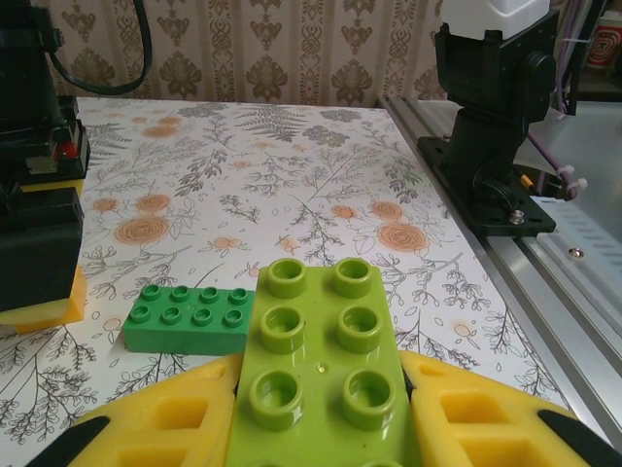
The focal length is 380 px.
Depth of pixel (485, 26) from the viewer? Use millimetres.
around 281 millimetres
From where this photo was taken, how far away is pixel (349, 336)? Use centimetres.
around 7.6 centimetres
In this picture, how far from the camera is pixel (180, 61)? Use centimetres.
around 60.3 centimetres
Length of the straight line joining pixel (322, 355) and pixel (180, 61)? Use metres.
around 0.645 metres
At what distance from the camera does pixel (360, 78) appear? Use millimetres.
around 626 millimetres
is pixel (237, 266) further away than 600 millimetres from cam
no
